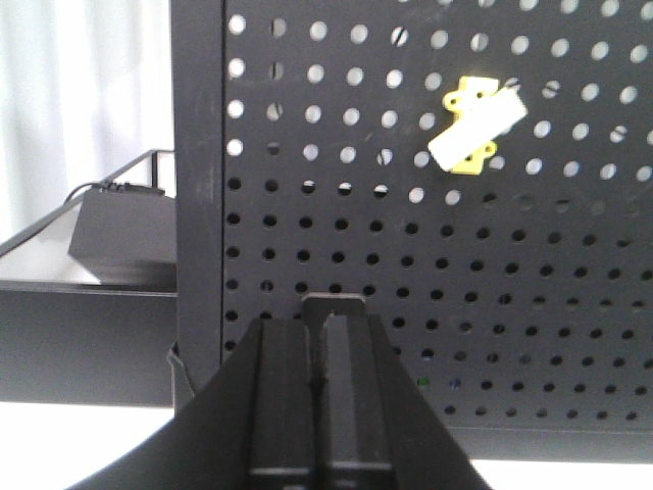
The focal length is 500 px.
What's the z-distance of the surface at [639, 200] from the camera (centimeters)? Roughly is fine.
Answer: About 22 centimeters.
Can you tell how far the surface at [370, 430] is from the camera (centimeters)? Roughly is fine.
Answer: About 7 centimeters.
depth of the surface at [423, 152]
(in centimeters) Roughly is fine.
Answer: About 21 centimeters.
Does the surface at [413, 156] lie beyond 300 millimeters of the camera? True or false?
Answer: False.
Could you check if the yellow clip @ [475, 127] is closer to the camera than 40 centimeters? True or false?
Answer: True.
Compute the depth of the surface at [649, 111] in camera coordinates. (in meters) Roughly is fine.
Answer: About 0.21 meters.
